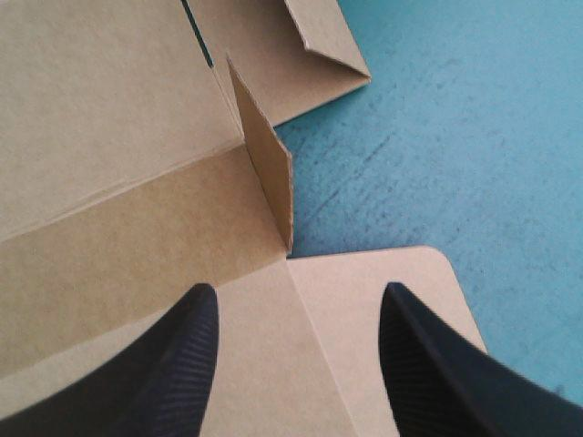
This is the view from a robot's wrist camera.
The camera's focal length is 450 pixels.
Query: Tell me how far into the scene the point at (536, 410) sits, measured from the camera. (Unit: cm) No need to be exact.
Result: 7
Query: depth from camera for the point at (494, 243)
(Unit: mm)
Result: 317
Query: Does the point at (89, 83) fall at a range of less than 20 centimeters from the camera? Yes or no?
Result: no
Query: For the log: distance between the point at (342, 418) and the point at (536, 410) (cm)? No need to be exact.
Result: 25
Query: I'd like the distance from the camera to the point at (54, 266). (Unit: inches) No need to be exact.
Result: 13
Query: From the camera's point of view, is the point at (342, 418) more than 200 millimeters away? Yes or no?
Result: yes
